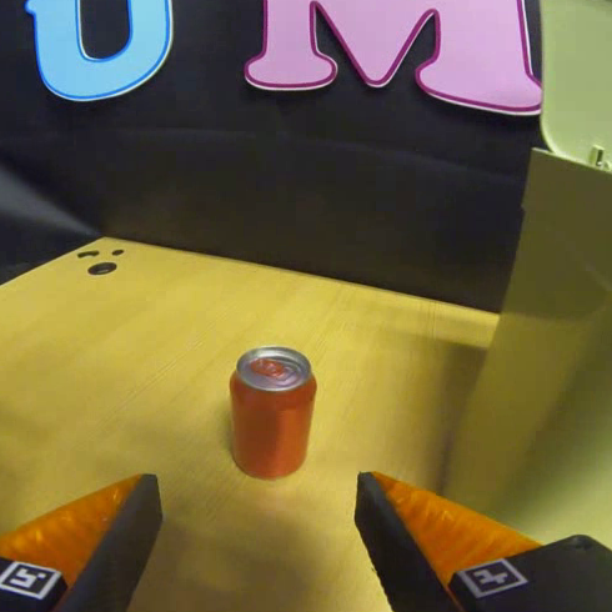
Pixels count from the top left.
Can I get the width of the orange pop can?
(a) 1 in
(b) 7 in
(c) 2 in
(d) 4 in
(c) 2 in

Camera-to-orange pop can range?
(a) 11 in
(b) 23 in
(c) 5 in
(a) 11 in

